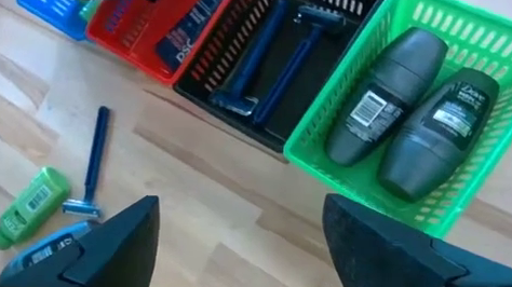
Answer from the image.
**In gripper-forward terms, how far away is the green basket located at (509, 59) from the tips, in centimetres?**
15.3

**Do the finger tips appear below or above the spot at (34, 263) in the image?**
above

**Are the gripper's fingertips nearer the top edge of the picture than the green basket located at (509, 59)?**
no

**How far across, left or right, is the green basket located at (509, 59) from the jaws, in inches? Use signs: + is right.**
7.5

